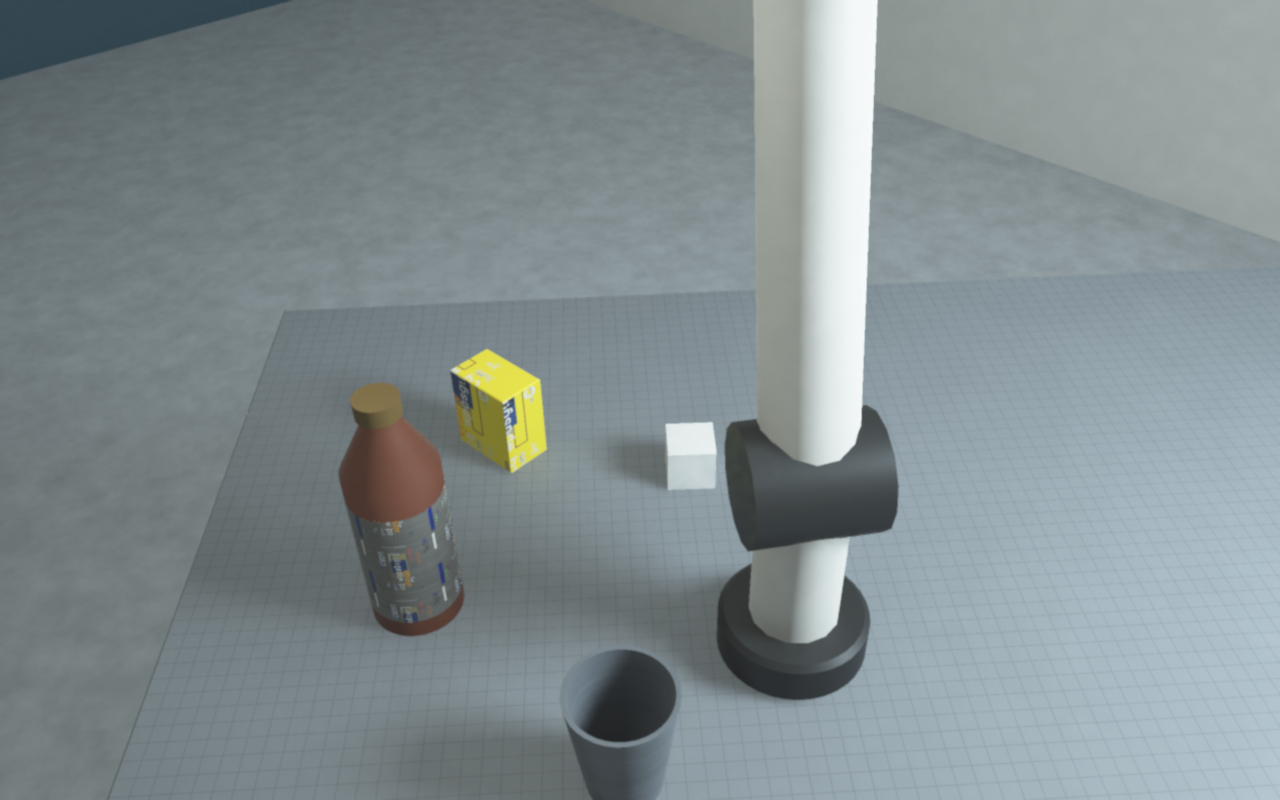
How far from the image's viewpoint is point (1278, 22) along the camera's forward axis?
2.28m

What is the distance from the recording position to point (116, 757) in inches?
57.94

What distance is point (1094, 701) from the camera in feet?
2.31

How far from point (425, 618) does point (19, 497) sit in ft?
4.79

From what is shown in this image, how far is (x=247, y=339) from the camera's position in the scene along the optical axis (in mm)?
2242

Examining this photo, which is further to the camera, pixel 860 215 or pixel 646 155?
pixel 646 155

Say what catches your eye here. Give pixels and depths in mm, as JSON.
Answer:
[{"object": "bottle", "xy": [400, 517], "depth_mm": 688}, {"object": "cup", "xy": [621, 712], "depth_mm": 669}]

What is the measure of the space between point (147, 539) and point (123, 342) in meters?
0.62

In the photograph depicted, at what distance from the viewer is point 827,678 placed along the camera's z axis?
0.70 m

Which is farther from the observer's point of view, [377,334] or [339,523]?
[377,334]

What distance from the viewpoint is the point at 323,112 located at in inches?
123.28

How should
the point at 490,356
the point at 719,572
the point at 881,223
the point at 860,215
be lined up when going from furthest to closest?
the point at 881,223, the point at 490,356, the point at 719,572, the point at 860,215

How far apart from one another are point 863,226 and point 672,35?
10.479 ft

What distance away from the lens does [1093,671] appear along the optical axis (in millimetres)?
724

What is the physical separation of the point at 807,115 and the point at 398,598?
0.42 m

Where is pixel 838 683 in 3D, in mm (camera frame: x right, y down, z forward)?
(129, 184, 706)

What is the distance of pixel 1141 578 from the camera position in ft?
2.58

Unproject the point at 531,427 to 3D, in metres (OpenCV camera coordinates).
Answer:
(-0.088, 0.022, 0.882)
